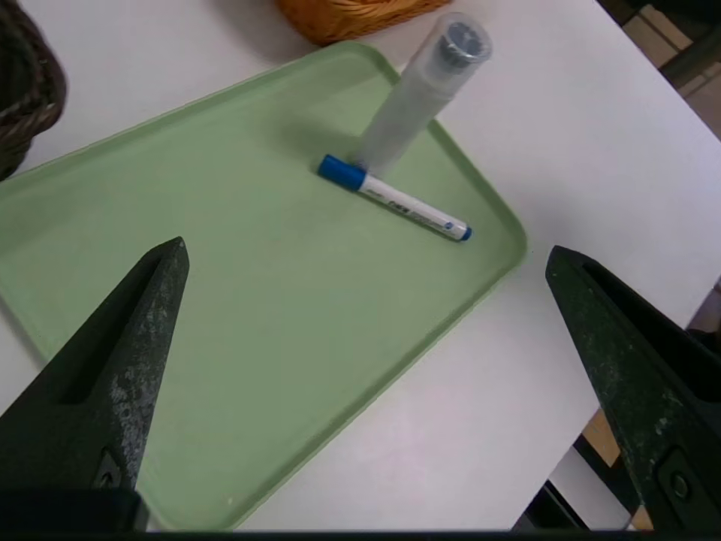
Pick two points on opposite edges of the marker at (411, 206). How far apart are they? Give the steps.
Actual size ~ 14.5 cm
Opposite edges: (321, 163), (471, 235)
Size in the image = sqrt((471 - 321)**2 + (235 - 163)**2) = 166 px
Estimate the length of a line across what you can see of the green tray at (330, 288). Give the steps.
Actual size ~ 27.0 cm
Opposite edges: (158, 117), (363, 407)
Size in the image = sqrt((363 - 158)**2 + (407 - 117)**2) = 355 px
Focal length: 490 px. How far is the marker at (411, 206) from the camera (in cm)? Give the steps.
Distance from the camera = focal length * actual size / size in the image = 490 * 14.5 / 166 = 42.8 cm
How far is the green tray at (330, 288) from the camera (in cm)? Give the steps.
Distance from the camera = focal length * actual size / size in the image = 490 * 27.0 / 355 = 37.3 cm
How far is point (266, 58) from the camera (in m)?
0.44
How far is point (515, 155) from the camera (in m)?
0.50
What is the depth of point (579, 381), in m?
0.42
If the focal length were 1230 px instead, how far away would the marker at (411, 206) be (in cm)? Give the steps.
Distance from the camera = focal length * actual size / size in the image = 1230 * 14.5 / 166 = 107.4 cm
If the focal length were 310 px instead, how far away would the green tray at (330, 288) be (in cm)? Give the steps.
Distance from the camera = focal length * actual size / size in the image = 310 * 27.0 / 355 = 23.6 cm
